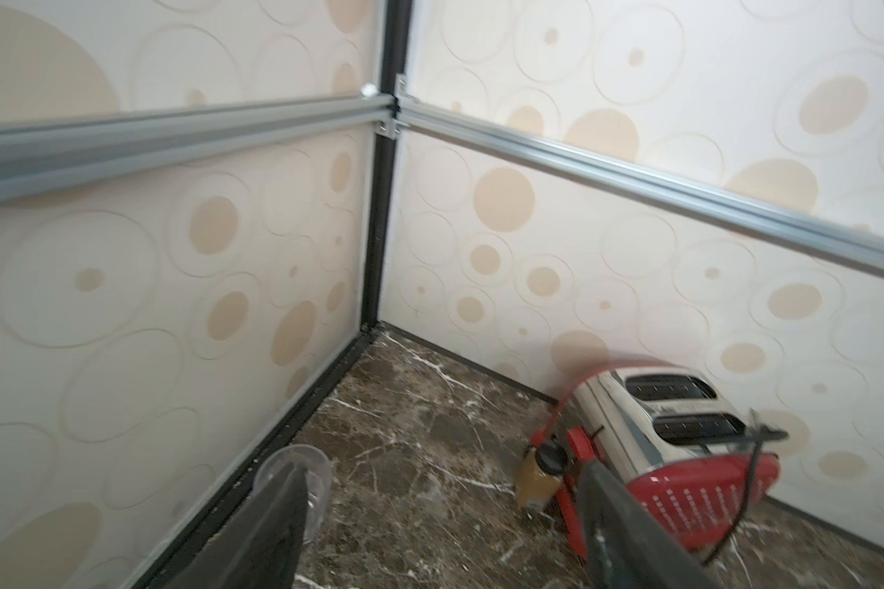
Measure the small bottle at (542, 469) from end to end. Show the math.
Physical size: about 10.9 cm
Edges: (522, 507), (557, 443)
Apparent size = sqrt((557 - 522)^2 + (507 - 443)^2) = 73 px
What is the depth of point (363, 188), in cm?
62.8
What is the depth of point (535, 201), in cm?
58.7
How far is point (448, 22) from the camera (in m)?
0.51
